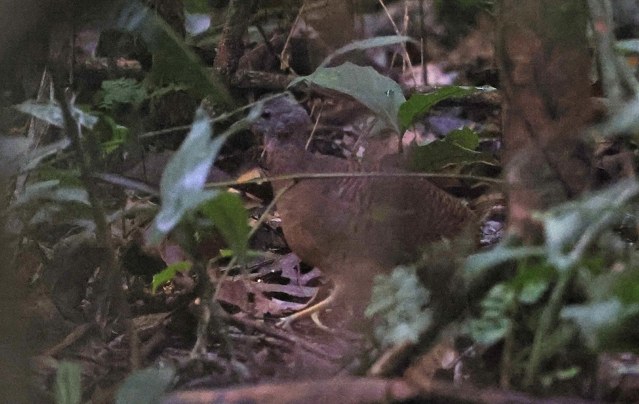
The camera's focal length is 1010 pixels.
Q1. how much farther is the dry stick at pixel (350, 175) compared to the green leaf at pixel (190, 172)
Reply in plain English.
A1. Just about 217 mm.

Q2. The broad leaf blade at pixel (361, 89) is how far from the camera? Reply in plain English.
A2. Depth: 1206 mm.

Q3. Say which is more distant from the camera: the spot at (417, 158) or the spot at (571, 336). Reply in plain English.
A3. The spot at (417, 158) is more distant.

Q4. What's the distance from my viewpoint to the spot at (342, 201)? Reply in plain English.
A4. 1319 mm or so.

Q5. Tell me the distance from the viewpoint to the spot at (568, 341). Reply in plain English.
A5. Somewhere near 888 mm.

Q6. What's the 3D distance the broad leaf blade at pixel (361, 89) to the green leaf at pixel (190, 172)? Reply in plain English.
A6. Approximately 400 mm.

